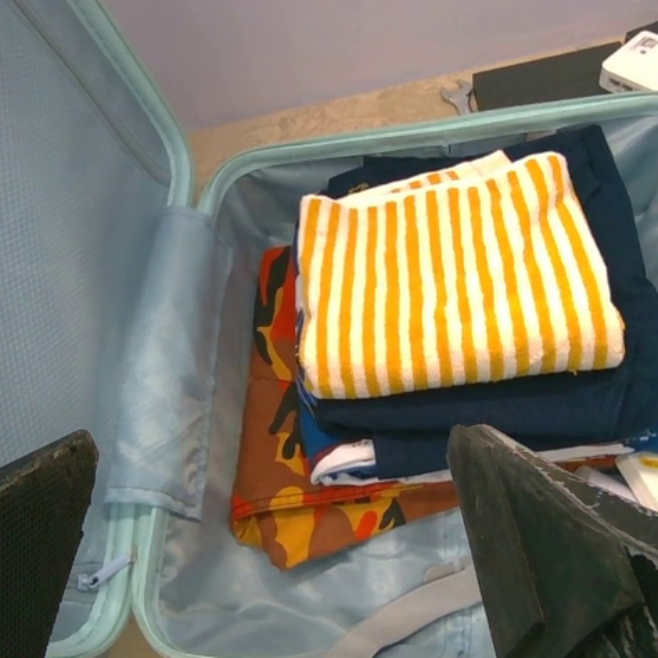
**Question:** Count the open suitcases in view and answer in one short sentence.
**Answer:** There is one open suitcase.

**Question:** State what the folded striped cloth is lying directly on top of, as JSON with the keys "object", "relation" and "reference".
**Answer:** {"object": "folded striped cloth", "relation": "on top of", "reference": "folded navy blue fabric"}

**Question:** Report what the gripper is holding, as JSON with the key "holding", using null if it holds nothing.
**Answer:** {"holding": null}

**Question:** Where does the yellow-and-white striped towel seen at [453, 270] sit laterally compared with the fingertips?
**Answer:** Right by 10 cm

